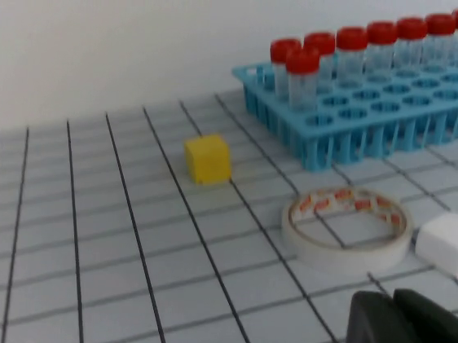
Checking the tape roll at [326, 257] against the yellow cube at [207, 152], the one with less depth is the tape roll.
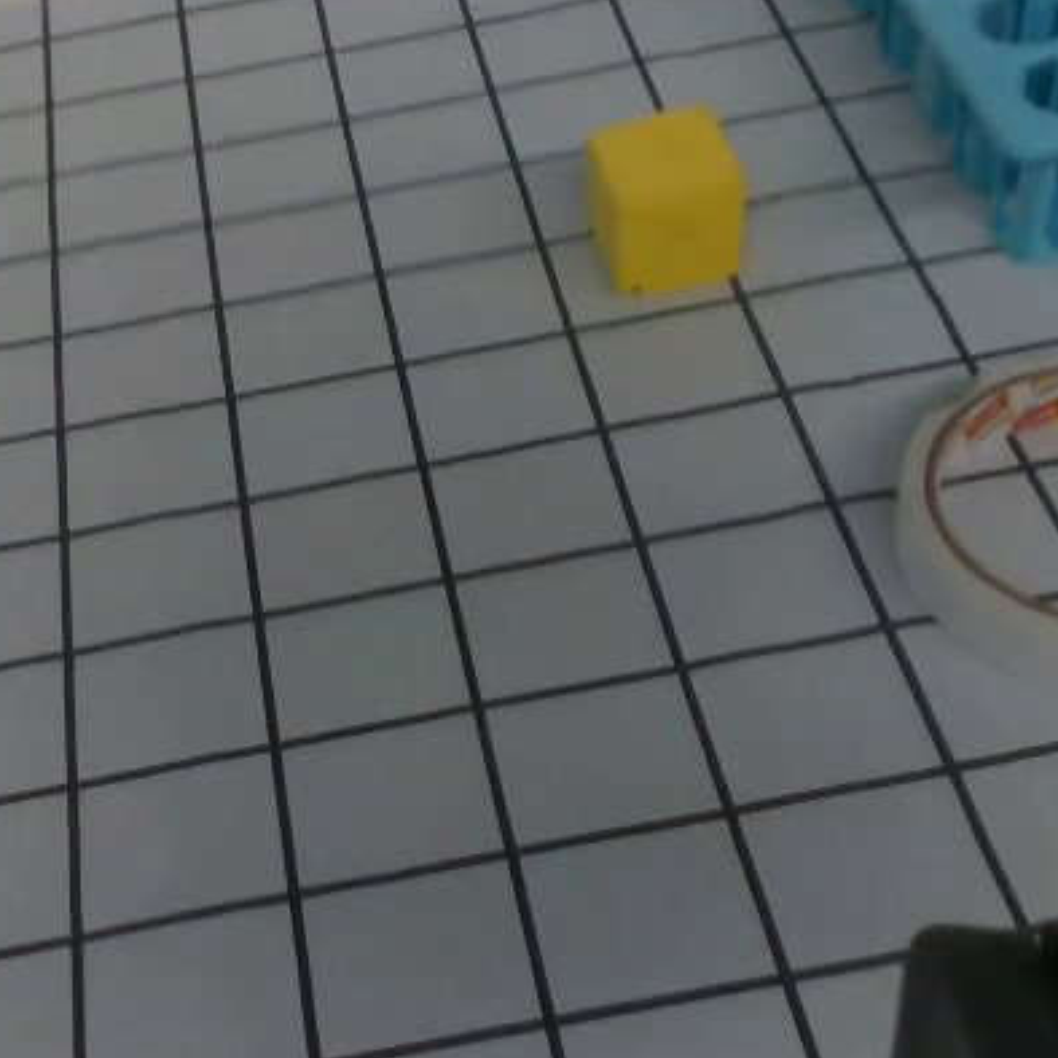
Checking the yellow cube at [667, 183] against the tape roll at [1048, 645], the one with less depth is the tape roll.
